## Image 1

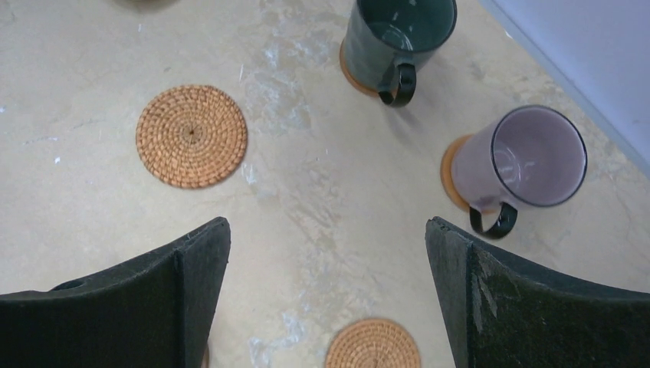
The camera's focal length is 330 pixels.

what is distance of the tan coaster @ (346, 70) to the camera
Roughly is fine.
0.36 m.
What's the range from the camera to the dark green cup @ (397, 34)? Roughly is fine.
0.37 m.
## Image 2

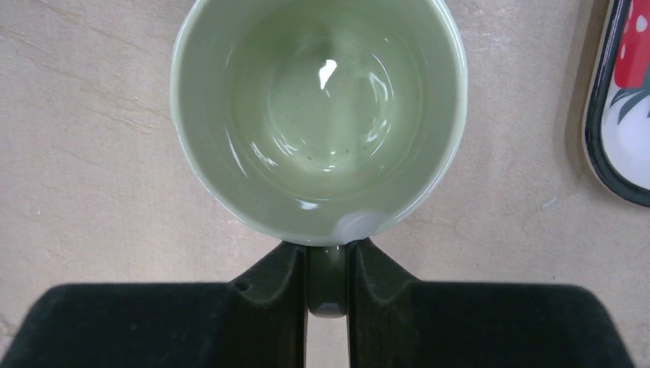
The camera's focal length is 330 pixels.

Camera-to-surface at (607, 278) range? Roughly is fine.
0.19 m.
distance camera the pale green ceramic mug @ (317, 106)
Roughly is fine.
0.18 m.
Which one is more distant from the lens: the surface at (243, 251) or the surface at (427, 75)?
The surface at (243, 251).
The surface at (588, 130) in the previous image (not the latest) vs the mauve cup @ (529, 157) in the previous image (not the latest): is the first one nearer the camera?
No.
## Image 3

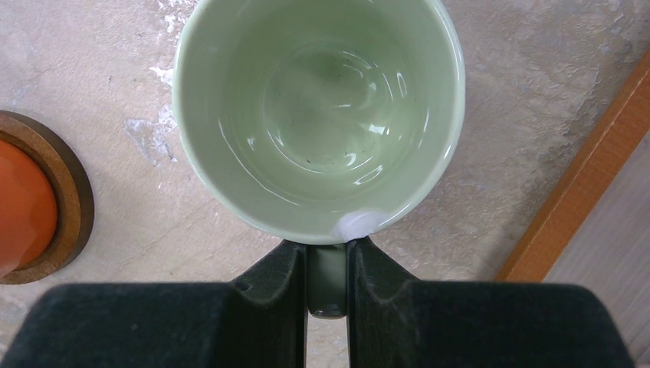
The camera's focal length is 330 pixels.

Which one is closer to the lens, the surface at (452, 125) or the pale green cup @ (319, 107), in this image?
The surface at (452, 125).
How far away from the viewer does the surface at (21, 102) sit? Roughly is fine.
0.20 m.
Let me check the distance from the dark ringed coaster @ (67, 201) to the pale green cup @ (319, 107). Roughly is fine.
0.16 m.
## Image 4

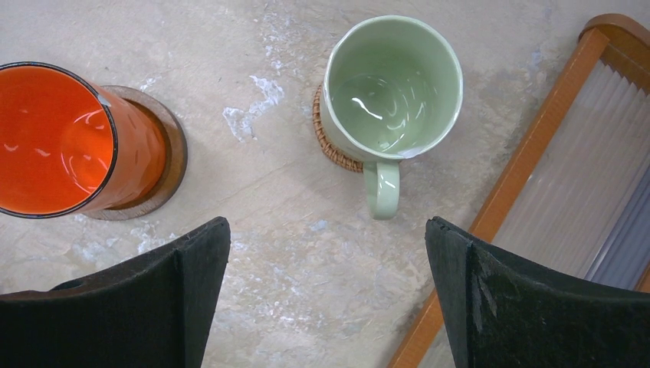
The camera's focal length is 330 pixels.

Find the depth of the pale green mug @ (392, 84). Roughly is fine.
0.28 m.
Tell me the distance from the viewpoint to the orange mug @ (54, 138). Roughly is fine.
0.24 m.
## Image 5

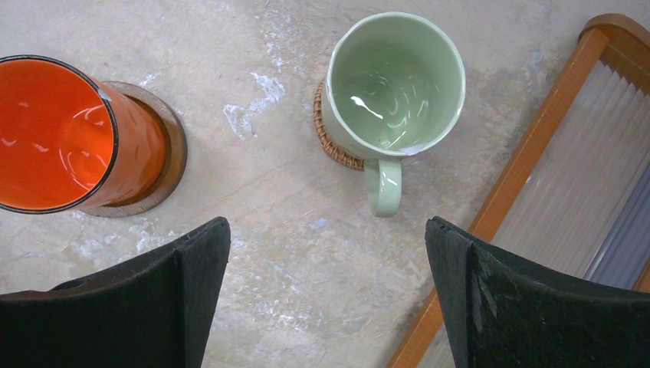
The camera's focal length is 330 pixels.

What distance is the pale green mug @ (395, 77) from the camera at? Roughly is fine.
0.27 m.
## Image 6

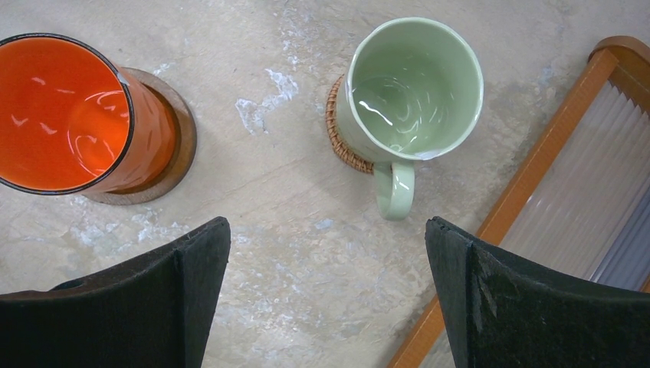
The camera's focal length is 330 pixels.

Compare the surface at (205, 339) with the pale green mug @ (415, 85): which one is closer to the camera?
The surface at (205, 339).
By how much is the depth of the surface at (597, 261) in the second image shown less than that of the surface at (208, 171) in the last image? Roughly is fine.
0.09 m.
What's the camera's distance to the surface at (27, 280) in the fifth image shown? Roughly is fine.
0.27 m.
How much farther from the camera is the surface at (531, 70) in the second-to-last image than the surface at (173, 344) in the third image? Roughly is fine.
0.28 m.
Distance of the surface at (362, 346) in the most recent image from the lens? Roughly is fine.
0.30 m.
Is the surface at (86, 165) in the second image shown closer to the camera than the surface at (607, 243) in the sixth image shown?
Yes.
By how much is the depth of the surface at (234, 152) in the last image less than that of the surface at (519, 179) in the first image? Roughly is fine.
0.07 m.
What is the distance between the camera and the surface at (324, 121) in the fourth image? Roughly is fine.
0.23 m.
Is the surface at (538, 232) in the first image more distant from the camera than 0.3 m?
Yes.
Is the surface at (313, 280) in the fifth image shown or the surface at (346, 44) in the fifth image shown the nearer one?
The surface at (346, 44) in the fifth image shown.
